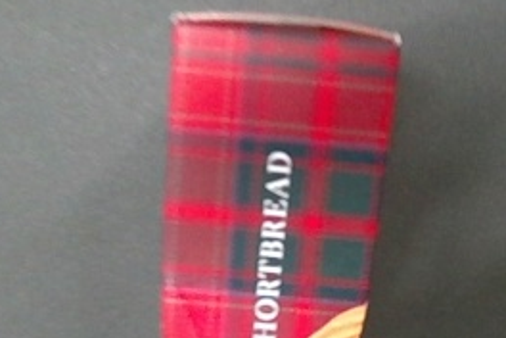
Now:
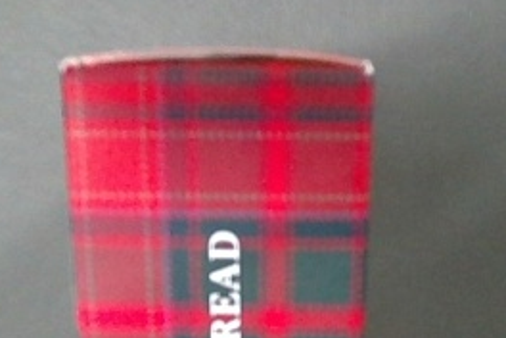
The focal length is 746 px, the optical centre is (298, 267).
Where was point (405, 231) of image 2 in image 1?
[400, 189]
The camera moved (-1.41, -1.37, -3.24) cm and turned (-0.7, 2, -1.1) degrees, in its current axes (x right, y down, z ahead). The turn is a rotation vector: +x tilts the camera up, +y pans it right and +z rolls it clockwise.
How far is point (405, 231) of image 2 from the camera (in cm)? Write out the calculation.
Same point in image 1: (400, 189)
Lens distortion: small
Corrected for the turn = (400, 189) rotated by (0.7, -2, 1.1) degrees = (375, 182)
Shift in y = 182 - 231 = -49 px
Pixels from centre = 182 - 267 = -85 px
Depth = (focal length * move down - pixels from centre * move ahead) / shift = (746 * (-1.37) - (-85) * (-3.24)) / (-49) = (-1022.02 - 275.4) / (-49) = -1297.42 / (-49) = 26.5 cm
